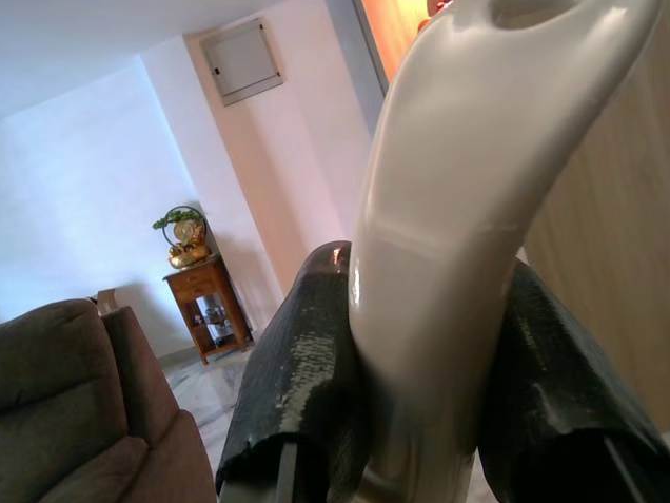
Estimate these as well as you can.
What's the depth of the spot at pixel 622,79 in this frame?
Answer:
Relative to the camera, the spot at pixel 622,79 sits at a depth of 6 cm.
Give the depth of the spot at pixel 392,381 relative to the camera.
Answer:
The distance between the lens and the spot at pixel 392,381 is 6 cm.
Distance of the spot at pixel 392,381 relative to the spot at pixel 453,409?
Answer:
The spot at pixel 392,381 lies at a distance from the spot at pixel 453,409 of about 1 cm.
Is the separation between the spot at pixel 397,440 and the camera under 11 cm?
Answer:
Yes.
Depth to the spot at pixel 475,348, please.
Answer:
The estimated depth of the spot at pixel 475,348 from the camera is 6 cm.
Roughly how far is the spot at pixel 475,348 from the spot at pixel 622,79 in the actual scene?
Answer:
From the spot at pixel 475,348 to the spot at pixel 622,79 it is 5 cm.
